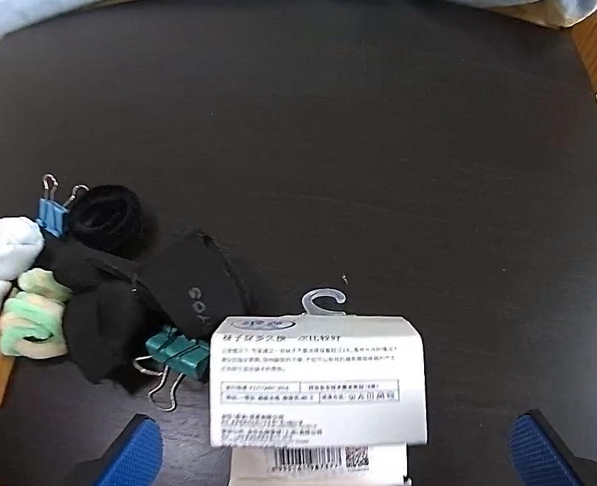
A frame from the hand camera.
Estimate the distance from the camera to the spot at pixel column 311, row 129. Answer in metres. 0.222
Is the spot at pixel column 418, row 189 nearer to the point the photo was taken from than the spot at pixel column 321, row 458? no
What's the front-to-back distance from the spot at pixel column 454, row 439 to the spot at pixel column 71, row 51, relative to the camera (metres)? 0.165
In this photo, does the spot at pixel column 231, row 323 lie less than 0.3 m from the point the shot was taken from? yes
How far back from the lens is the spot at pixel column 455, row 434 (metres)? 0.141
